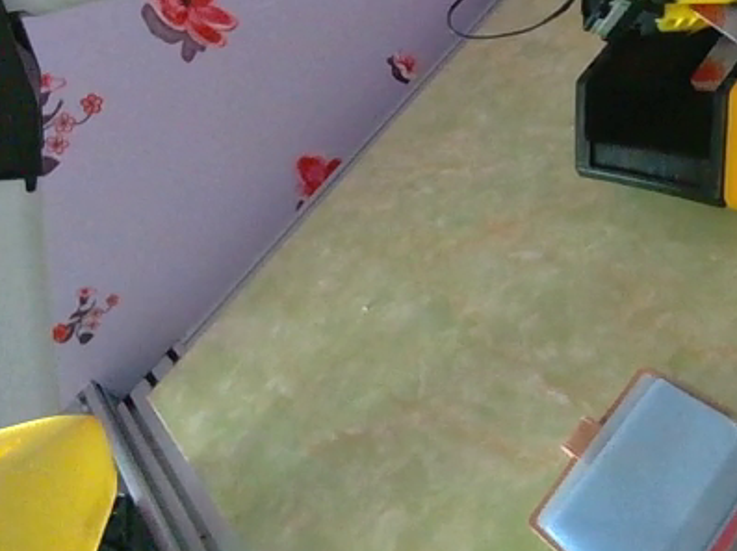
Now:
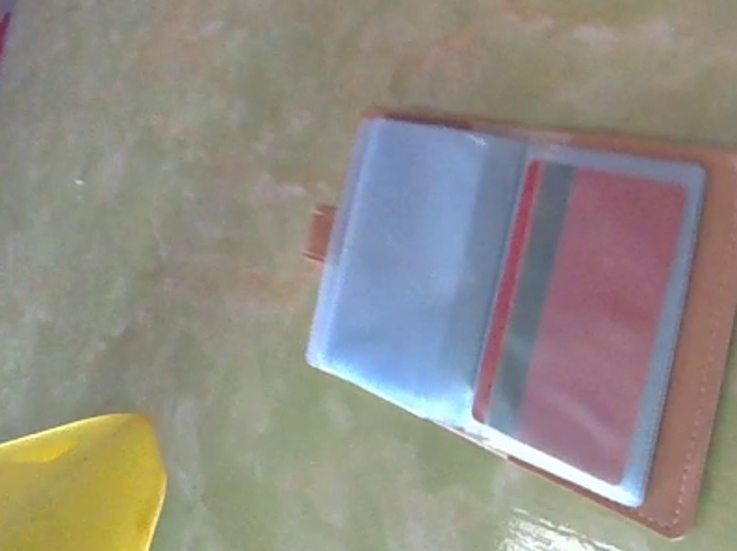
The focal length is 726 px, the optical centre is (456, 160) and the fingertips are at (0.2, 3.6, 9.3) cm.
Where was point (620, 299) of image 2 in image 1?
out of view
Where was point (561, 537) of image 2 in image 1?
out of view
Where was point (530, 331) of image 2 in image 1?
out of view
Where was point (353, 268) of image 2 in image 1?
[603, 471]
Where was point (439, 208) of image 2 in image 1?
[688, 460]
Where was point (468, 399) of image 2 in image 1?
out of view
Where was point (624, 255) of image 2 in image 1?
out of view
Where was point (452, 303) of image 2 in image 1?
[676, 531]
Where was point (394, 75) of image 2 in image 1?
[674, 354]
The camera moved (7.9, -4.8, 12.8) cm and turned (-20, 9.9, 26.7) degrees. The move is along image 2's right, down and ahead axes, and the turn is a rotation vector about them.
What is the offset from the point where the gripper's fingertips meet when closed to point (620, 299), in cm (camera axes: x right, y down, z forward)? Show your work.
In image 1: out of view, so can't triangulate
Depth ≈ 21.2 cm
Right of the camera = (x − centre x) × depth ÷ focal length = (620 − 456) × 21.2 ÷ 726 = 4.8 cm
Down from the camera = (y − centre y) × depth ÷ focal length = (299 − 160) × 21.2 ÷ 726 = 4.1 cm
Offset = (right, down, depth) − fingertips = (4.8, 4.1, 21.2) − (0.2, 3.6, 9.3) = (4.6, 0.5, 11.9) cm
Is that point where the fingertips would close? no
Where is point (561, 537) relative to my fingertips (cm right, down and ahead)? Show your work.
In image 1: out of view, so can't triangulate
Depth ≈ 21.4 cm
Right of the camera = (x − centre x) × depth ÷ focal length = (561 − 456) × 21.4 ÷ 726 = 3.1 cm
Down from the camera = (y − centre y) × depth ÷ focal length = (537 − 160) × 21.4 ÷ 726 = 11.1 cm
Offset = (right, down, depth) − fingertips = (3.1, 11.1, 21.4) − (0.2, 3.6, 9.3) = (2.9, 7.5, 12.1) cm
Is that point where the fingertips would close? no
